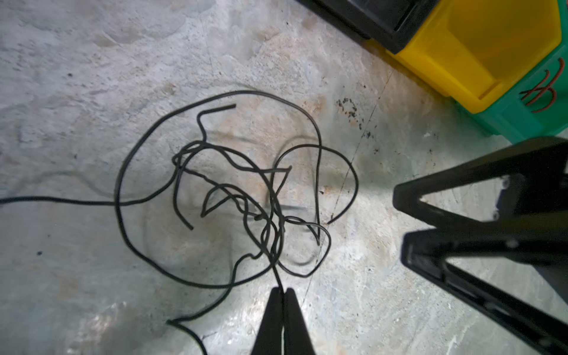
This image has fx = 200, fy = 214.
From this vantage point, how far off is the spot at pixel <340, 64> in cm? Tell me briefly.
The spot at pixel <340, 64> sits 16.7 cm from the camera.
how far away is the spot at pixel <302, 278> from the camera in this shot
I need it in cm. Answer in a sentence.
Judging by eye, the spot at pixel <302, 278> is 14.0 cm from the camera.
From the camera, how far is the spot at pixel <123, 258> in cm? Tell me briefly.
The spot at pixel <123, 258> sits 10.0 cm from the camera.
